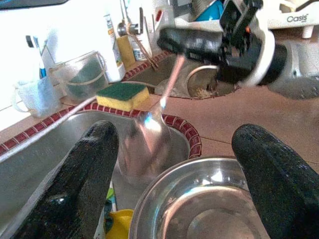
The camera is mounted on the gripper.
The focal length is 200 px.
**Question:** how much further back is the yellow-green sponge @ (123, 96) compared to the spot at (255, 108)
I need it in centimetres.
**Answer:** 8.2 centimeters farther.

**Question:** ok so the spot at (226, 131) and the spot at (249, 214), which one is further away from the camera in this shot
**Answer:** The more distant is the spot at (226, 131).

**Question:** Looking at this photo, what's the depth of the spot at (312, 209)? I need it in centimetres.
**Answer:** Roughly 5.6 centimeters from the viewpoint.

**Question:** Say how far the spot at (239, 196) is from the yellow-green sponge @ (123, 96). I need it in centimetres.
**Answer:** It's about 28.5 centimeters.

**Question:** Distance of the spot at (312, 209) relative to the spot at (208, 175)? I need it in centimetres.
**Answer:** Just about 16.1 centimeters.

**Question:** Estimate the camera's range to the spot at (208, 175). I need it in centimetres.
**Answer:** That's 21.4 centimeters.

